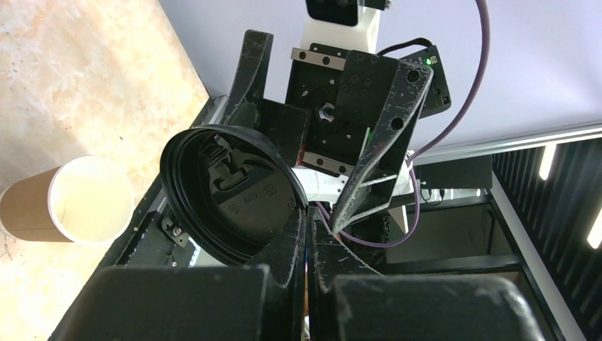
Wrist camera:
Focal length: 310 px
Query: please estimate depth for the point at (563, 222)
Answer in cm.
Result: 327.8 cm.
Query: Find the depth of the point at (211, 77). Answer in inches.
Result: 29.9 in.
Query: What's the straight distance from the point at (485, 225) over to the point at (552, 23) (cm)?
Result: 491.1 cm.
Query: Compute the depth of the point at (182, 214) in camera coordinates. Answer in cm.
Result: 18.7 cm.
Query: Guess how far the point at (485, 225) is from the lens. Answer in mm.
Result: 4772 mm.
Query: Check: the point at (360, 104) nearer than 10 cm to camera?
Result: No.
